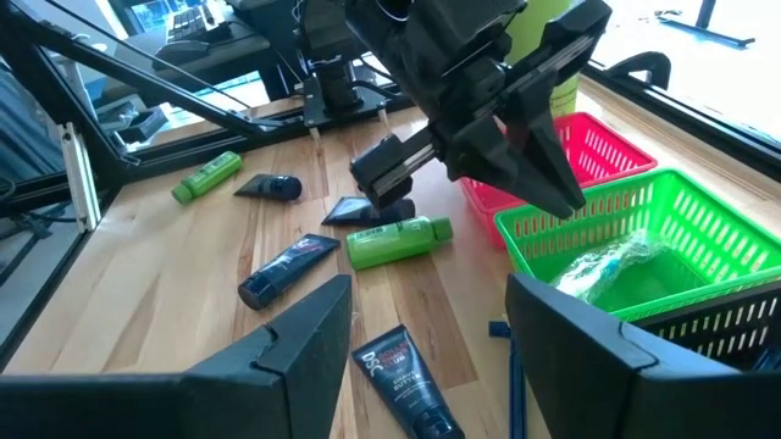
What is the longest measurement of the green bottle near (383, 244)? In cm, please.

I'd put the green bottle near (383, 244) at 9.5 cm.

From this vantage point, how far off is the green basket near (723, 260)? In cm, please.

I'd estimate 27.5 cm.

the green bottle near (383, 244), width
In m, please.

Probably around 0.032 m.

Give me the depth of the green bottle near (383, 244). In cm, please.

Close to 35.5 cm.

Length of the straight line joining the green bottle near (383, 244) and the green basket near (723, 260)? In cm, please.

Approximately 25.3 cm.

